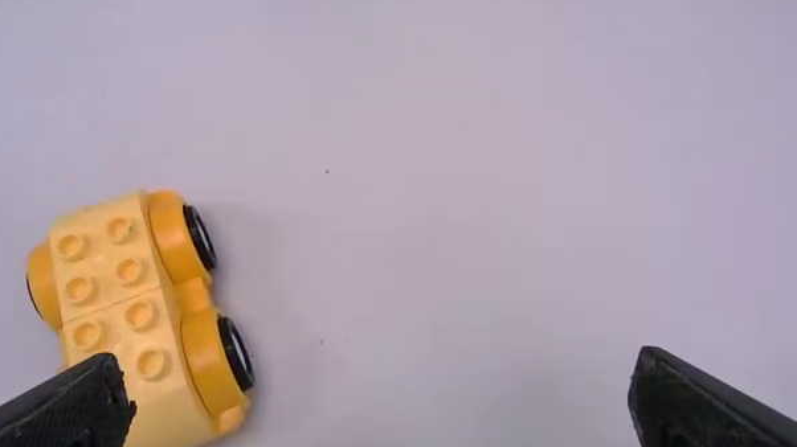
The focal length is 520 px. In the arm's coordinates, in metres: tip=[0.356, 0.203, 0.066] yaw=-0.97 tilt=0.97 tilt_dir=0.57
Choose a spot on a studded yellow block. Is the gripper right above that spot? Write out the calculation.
Studded yellow block: at (118, 277)
Where the gripper would land: (369, 429)
Offset right in the picture ~ -0.082 m
Offset up in the picture ~ 0.042 m
Picture right, in the arm's axes = (cos(yaw), sin(yaw)) = (cos(-0.97), sin(-0.97)) = (0.565, -0.825)
Picture up, in the arm's axes = (-sin(yaw), cos(yaw)) = (0.825, 0.565)
Move = offset right * picture right + offset up * picture up = -0.082 * (0.565, -0.825) + 0.042 * (0.825, 0.565) = (-0.012, 0.091) m
Target = tip + move = (0.356, 0.203) + (-0.012, 0.091) = (0.344, 0.294) m
Length of the move = sqrt((-0.012)**2 + 0.091**2) = 0.092 m
Lined up (within 0.02 m)? 0.092 >= 0.02, so no
